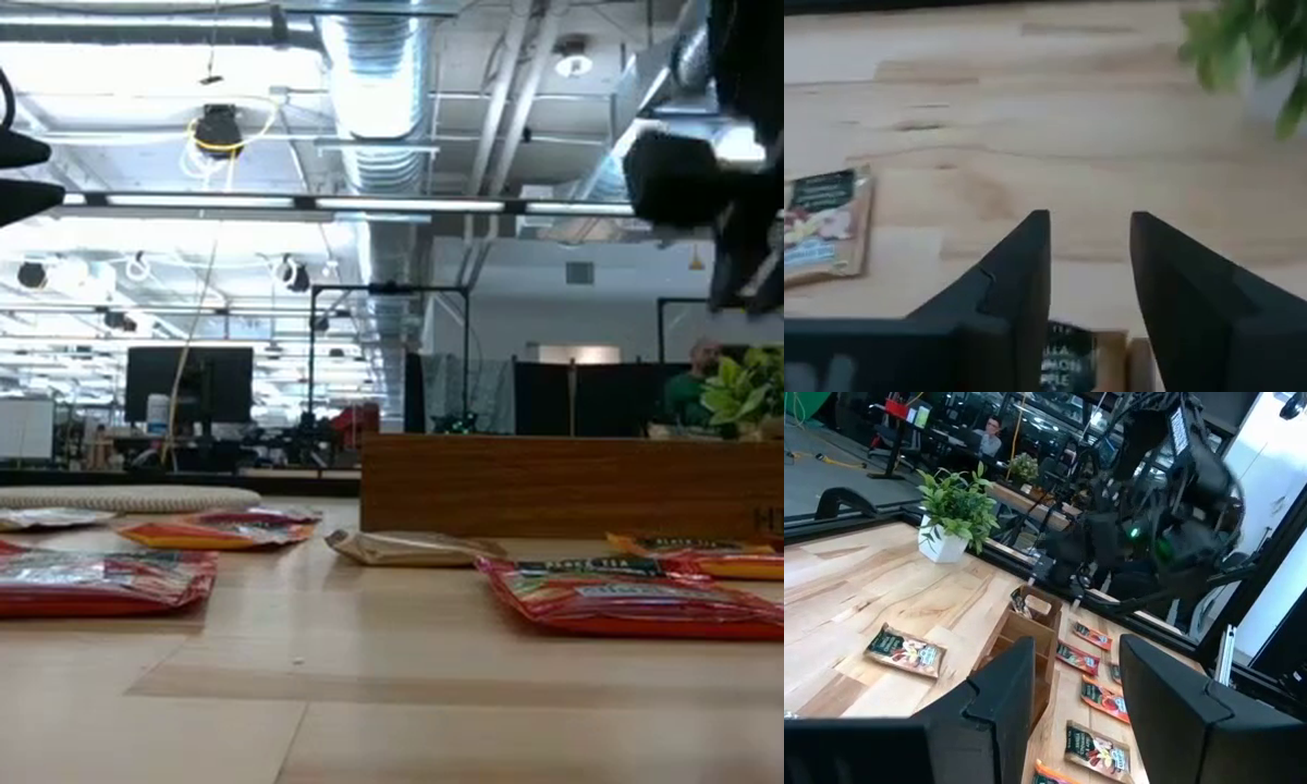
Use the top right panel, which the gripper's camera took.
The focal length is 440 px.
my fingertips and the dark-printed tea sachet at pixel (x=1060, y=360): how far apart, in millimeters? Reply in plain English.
Straight-line range from the fingertips to the dark-printed tea sachet at pixel (x=1060, y=360): 71 mm.

